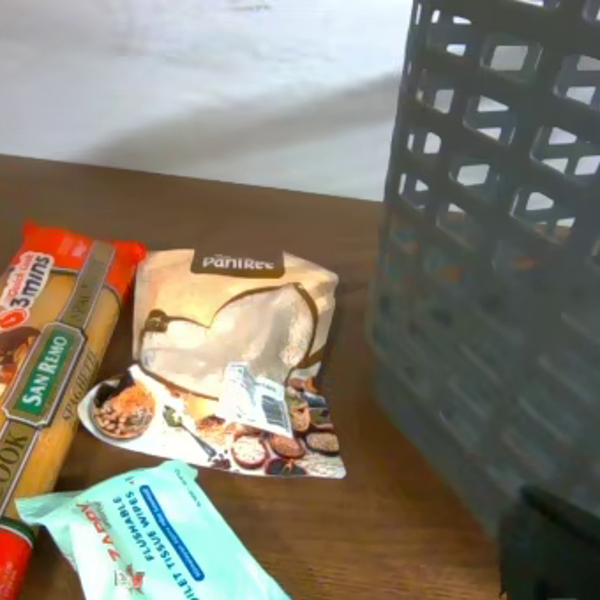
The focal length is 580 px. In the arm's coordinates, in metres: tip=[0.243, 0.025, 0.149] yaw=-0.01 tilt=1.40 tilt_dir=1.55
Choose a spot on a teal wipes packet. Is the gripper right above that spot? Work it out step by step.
Teal wipes packet: pixel (179, 556)
Going straight down, the gripper lands: below the picture
Gap right in the picture ≈ -0.002 m
Gap up in the picture ≈ 0.073 m
Picture right, in the arm's axes = (cos(yaw), sin(yaw)) = (cos(-0.01), sin(-0.01)) = (1.000, -0.010)
Picture up, in the arm's axes = (-sin(yaw), cos(yaw)) = (0.010, 1.000)
Move = gap right · picture right + gap up · picture up = -0.002 · (1.000, -0.010) + 0.073 · (0.010, 1.000) = (-0.001, 0.073) m
Target = tip + move = (0.243, 0.025) + (-0.001, 0.073) = (0.242, 0.098) m
Length of the move = √((-0.001)² + 0.073²) = 0.073 m
Lined up (within 0.02 m)? 0.073 ≥ 0.02, so no
